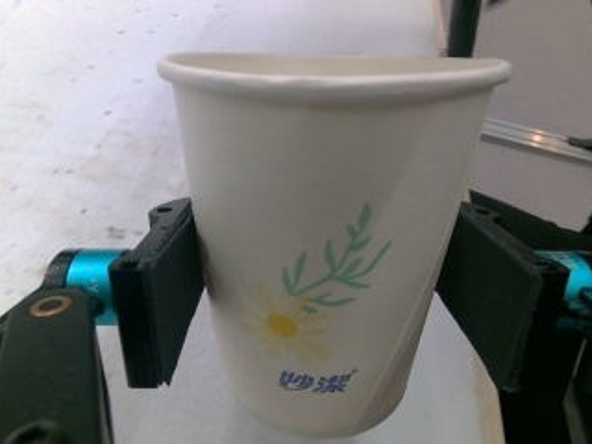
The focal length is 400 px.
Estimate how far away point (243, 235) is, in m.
0.07
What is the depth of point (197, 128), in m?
0.07
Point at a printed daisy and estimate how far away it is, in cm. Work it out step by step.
Position in the image: (278, 320)
Opposite edges: (243, 315), (320, 334)
Span in the image = sqrt((320 - 243)^2 + (334 - 315)^2) = 79 px
True span: about 1.6 cm
Depth = focal length * true span / span in the image = 400 * 1.6 / 79 = 8.1 cm
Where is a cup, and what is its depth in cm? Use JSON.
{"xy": [330, 139], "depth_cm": 5.8}
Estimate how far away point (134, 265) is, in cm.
7.3
